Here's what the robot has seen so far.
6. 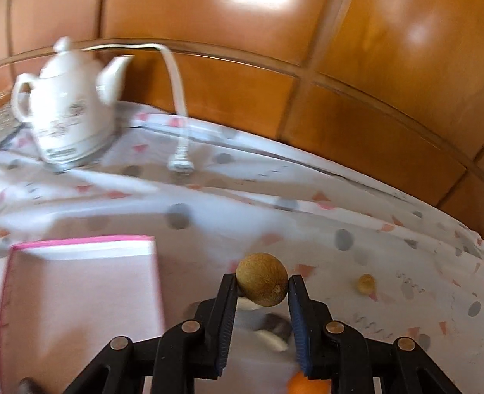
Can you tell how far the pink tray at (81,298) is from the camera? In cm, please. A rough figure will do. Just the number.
18

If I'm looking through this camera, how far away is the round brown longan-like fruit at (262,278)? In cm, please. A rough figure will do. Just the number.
12

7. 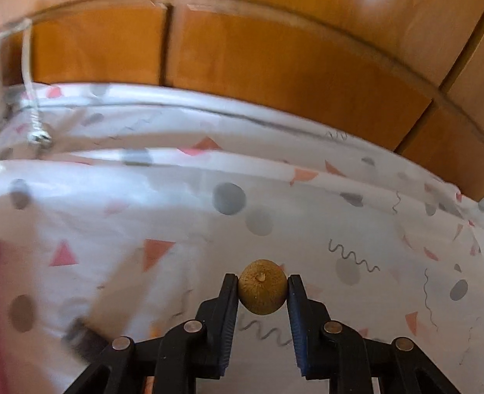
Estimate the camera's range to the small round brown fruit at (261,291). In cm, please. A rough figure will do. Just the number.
10

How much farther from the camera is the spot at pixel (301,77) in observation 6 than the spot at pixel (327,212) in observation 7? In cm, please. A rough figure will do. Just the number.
9

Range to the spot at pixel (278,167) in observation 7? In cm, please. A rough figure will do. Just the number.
23

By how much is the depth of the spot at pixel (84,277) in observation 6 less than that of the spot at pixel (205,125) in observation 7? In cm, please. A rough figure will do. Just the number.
8

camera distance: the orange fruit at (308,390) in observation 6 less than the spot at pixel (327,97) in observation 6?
yep

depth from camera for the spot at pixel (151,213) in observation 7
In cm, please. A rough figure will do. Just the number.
20

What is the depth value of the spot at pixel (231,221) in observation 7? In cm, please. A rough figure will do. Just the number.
21

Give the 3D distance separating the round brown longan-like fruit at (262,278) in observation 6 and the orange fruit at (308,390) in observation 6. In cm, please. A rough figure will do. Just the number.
13

